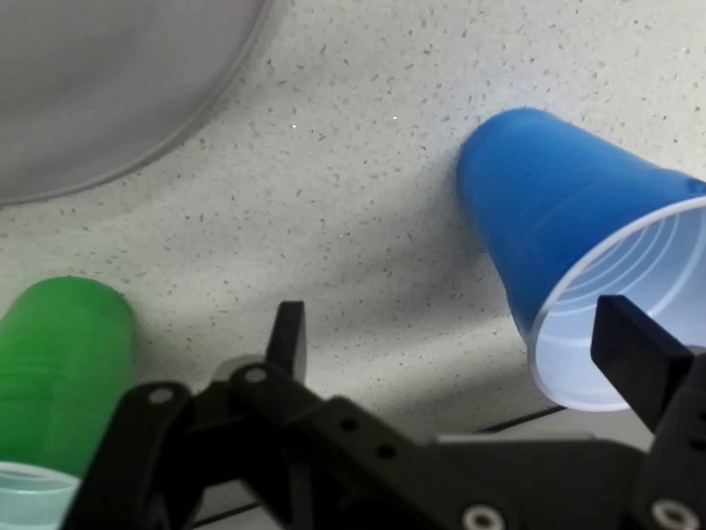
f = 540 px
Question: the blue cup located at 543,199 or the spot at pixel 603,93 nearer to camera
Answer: the blue cup located at 543,199

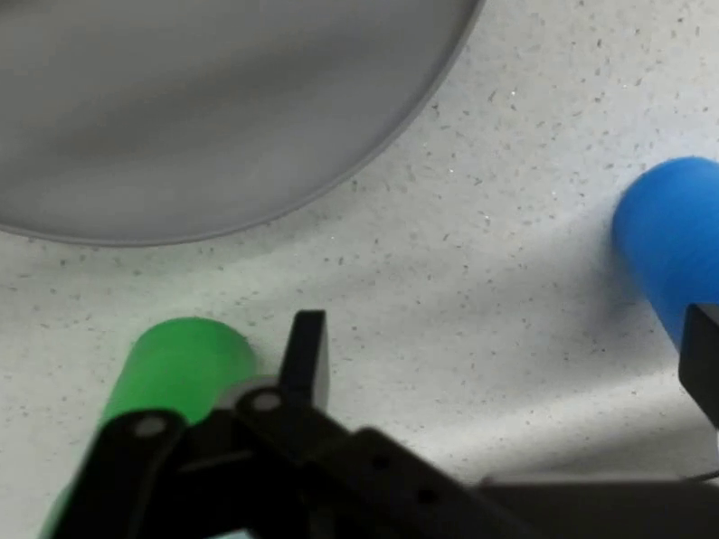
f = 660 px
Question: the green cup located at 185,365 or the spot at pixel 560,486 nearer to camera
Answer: the spot at pixel 560,486

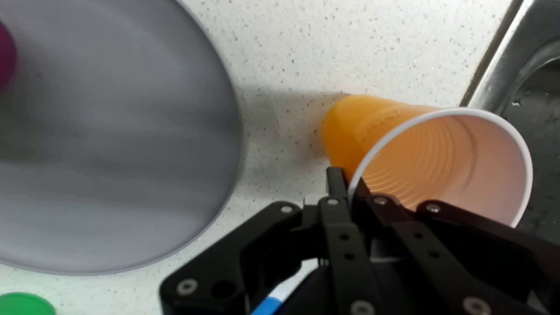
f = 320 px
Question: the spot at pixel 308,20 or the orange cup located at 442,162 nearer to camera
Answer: the orange cup located at 442,162

